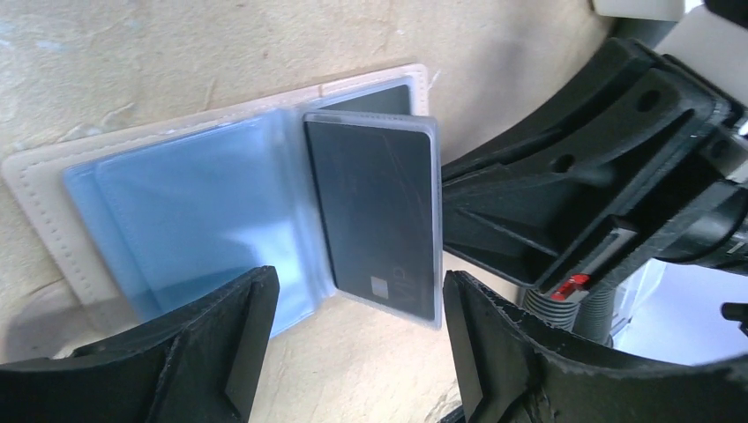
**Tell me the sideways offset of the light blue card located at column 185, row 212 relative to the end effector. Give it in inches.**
left by 2.5 in

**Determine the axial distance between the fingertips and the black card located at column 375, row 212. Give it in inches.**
0.8 in

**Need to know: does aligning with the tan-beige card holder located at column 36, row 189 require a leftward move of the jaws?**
yes

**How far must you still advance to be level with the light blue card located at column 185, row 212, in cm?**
1.2 cm

